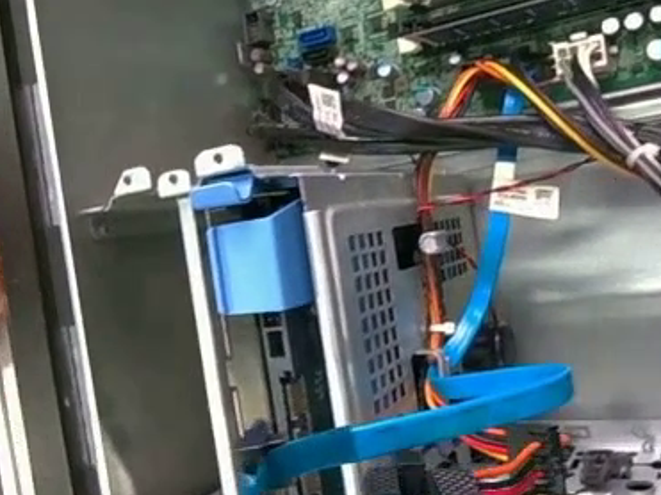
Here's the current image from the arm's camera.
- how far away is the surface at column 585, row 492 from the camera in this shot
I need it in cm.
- 26.3 cm
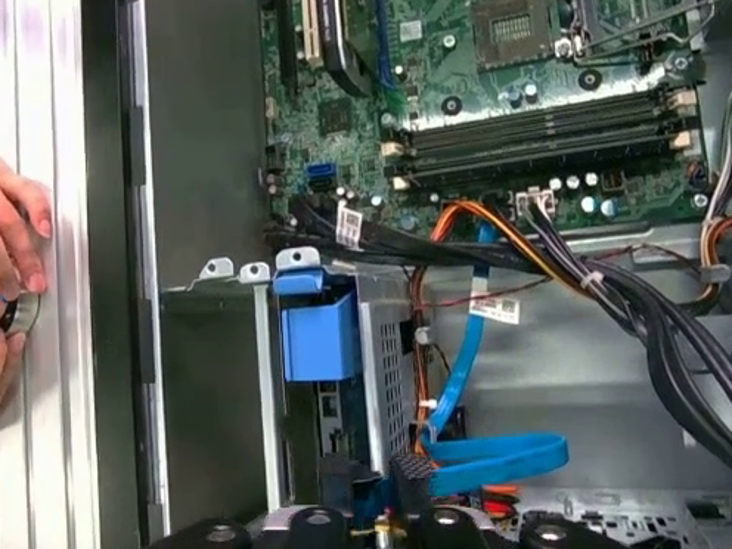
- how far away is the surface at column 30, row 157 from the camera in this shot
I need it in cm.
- 46.4 cm
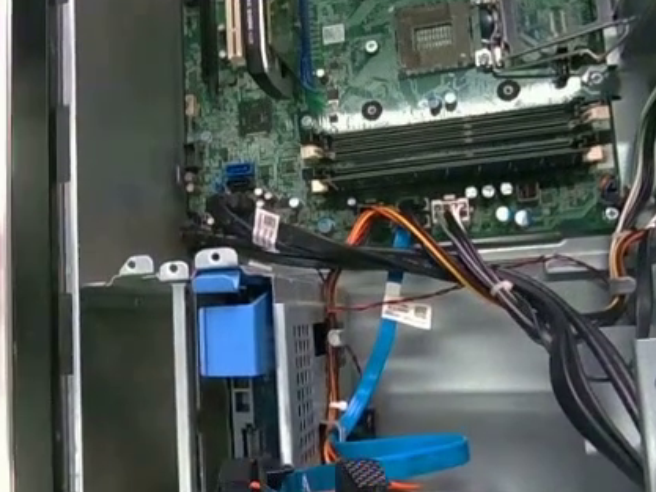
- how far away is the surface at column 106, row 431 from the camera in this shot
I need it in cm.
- 27.6 cm
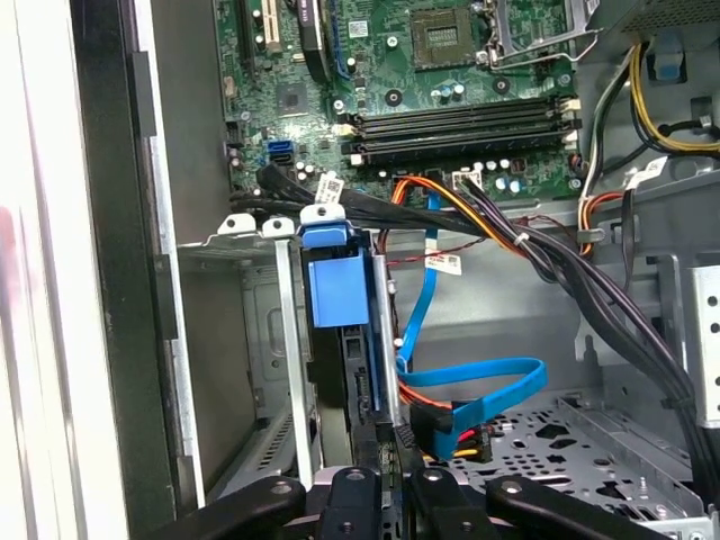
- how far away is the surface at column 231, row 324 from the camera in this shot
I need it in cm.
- 29.4 cm
